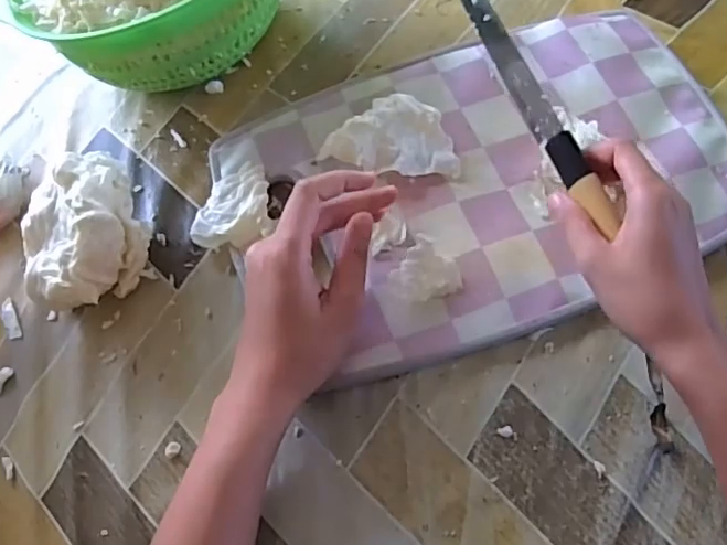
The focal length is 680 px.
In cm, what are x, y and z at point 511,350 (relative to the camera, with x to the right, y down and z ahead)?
(9.0, 4.6, 40.4)

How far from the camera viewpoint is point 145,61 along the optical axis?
0.449 meters

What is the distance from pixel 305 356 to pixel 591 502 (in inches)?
7.26

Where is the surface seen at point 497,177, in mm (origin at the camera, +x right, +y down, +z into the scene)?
(89, -64, 447)

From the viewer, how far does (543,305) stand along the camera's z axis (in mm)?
405

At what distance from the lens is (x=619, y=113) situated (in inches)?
17.90

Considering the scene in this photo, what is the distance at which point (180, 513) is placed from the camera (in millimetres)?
328

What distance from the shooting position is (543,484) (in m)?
0.367

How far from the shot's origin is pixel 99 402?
1.372ft

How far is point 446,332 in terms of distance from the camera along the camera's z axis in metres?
0.402

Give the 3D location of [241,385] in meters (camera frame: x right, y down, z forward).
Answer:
(-0.065, 0.059, 0.354)

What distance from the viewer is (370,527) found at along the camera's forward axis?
1.206 feet

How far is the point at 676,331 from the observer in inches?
12.03

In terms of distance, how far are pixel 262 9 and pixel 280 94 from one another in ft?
0.231
